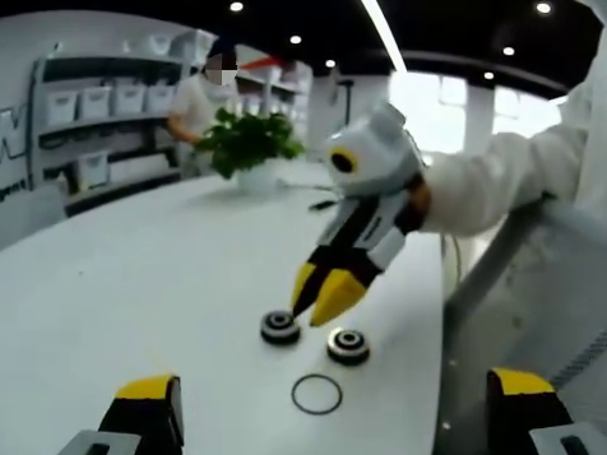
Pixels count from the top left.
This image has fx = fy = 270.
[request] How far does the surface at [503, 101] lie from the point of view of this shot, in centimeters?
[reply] It's about 374.9cm away.
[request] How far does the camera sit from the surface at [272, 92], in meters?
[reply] The depth is 3.763m.
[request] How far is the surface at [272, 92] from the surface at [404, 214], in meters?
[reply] It's about 4.145m.
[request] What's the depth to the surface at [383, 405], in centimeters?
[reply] It's roughly 18.4cm from the lens.
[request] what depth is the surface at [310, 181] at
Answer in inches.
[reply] Approximately 46.4in.
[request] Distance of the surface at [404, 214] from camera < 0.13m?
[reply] No.
